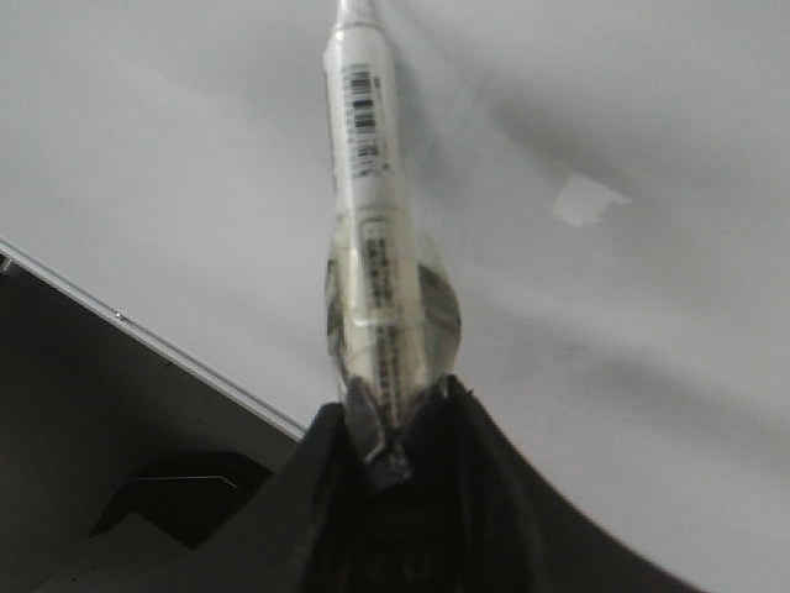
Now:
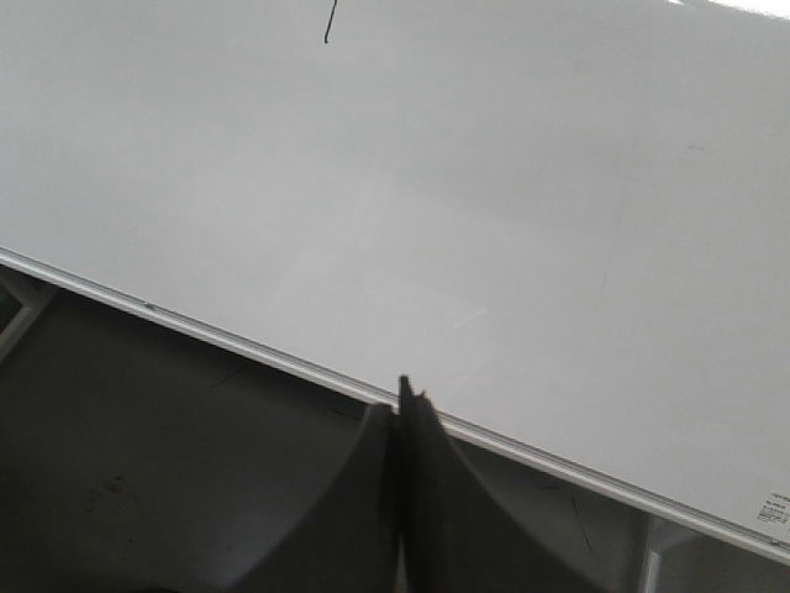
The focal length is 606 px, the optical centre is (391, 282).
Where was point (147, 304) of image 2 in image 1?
[120, 316]
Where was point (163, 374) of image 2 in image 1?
hidden
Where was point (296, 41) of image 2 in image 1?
out of view
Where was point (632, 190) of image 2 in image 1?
out of view
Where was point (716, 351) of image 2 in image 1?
out of view
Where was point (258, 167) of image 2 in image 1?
[235, 196]
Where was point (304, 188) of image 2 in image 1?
[321, 251]
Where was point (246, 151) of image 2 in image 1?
[208, 165]
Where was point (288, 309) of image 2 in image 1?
[309, 390]
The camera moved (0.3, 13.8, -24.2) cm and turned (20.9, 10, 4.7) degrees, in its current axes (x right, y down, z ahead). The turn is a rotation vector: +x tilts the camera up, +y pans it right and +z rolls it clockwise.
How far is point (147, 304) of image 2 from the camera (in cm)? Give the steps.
Match in image 1: (120, 316)
Lens distortion: small
Without the rotation = (120, 316) rotated by (-20.9, -10, -4.7) degrees = (-45, 605)
Disparity in y = 605 − 304 = 301 px
Pixels from centre = 605 − 282 = 323 px
Depth = (focal length × move down − pixels from centre × move ahead) / disparity = (606 × 13.8 − 323 × (-24.2)) / 301 = (8362.8 − (-7816.6)) / 301 = 16179.4 / 301 = 53.8 cm
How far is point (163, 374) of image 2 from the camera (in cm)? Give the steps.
Match in image 1: hidden, so can't triangulate
Depth ≈ 123.0 cm
